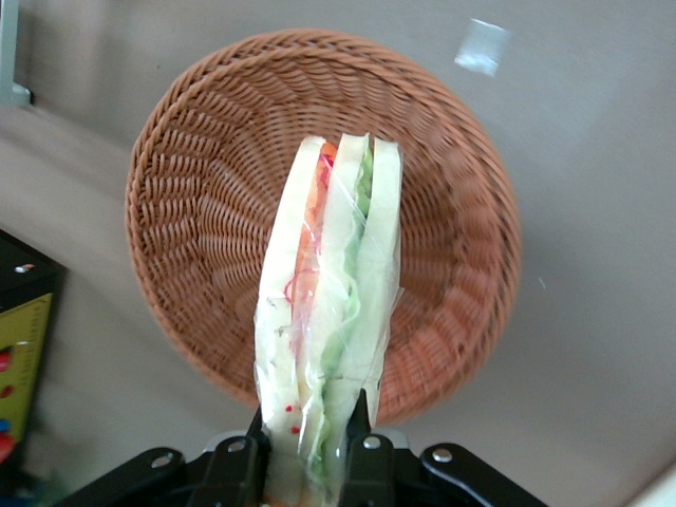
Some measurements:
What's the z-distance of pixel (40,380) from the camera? I'd estimate 48.7 cm.
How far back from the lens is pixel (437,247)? It's roughly 31.6 cm from the lens.
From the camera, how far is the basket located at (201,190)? 35.1 cm.
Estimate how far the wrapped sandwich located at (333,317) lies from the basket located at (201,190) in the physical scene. Approximately 25.3 cm.
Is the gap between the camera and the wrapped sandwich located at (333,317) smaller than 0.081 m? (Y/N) N
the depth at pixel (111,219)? Around 39.4 cm.
